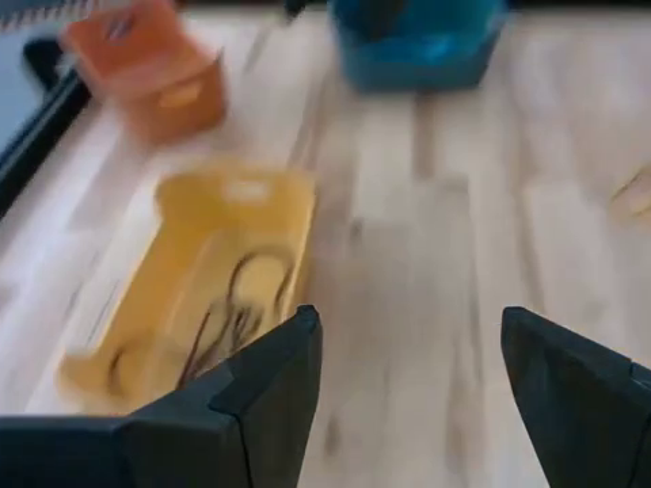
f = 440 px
Find the offset of the blue basket at pixel (384, 63) from the fingertip point, expressed in the gripper frame.
0.1 in left, 3.0 in up and 12.6 in forward, relative to the hand.

Report the depth value at the yellow basket at pixel (214, 290).
Close to 11.3 in.

With respect to the gripper, is the yellow basket at pixel (214, 290) located on the left or on the right?
left

